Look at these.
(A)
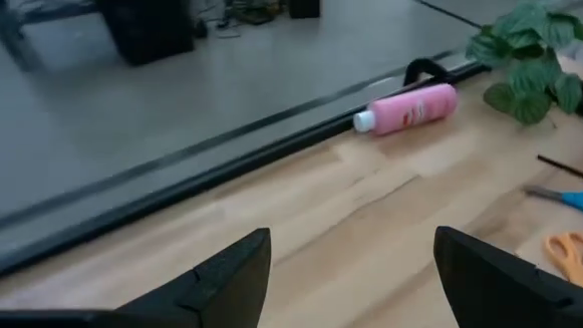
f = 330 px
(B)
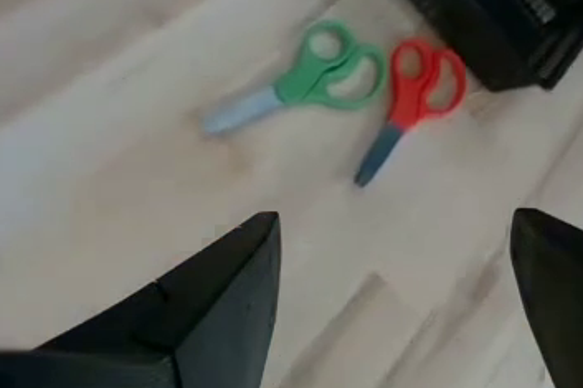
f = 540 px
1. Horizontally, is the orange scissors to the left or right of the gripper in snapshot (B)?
right
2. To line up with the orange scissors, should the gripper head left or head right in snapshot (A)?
right
